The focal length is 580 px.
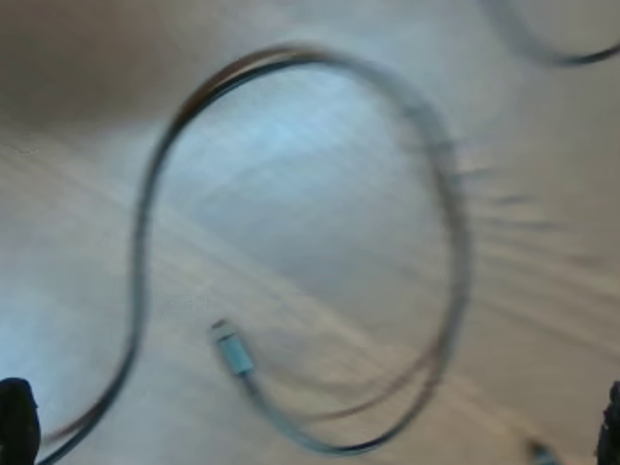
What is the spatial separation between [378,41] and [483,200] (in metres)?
0.115

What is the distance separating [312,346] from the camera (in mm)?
344

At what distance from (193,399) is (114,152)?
0.486 feet

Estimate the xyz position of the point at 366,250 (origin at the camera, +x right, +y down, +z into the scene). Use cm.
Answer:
(3.2, 1.0, 33.1)

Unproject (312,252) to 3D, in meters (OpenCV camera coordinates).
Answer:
(0.002, 0.011, 0.323)

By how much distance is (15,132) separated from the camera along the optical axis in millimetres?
264

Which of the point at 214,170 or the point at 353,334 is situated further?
the point at 353,334

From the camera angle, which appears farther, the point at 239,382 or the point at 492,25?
the point at 239,382

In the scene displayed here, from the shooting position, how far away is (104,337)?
30.8cm

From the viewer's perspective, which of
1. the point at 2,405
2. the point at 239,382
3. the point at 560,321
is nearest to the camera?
the point at 2,405

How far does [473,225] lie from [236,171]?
146 mm

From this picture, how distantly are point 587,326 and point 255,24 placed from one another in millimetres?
300

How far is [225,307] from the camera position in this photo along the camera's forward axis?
32.1cm

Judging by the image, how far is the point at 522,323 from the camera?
1.251ft

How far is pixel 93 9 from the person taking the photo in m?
0.255

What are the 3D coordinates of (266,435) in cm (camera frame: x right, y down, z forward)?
(-2.6, 12.3, 35.7)

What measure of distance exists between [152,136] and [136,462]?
7.47 inches

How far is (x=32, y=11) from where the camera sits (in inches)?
9.79

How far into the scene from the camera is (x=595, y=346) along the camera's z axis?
15.97 inches

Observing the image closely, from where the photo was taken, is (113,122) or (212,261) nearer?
(113,122)

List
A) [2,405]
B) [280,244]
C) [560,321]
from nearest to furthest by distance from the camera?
[2,405]
[280,244]
[560,321]

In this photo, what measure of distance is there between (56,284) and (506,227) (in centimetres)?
25.6

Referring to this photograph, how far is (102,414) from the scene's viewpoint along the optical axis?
1.060ft
